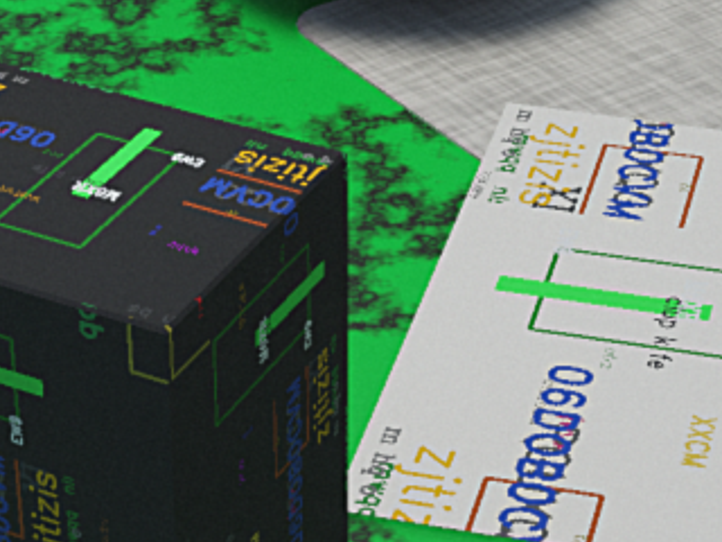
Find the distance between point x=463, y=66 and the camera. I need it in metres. 0.848 m.
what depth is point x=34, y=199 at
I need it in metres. About 0.486 m.
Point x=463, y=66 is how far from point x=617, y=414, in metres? Best guess: 0.191 m.
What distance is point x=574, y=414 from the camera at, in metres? Roughly 0.691 m from the viewpoint.
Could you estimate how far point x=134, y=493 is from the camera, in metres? Maybe 0.474 m.
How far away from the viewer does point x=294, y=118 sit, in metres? 0.823 m.
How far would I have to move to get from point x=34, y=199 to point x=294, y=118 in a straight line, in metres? I'd say 0.341 m.
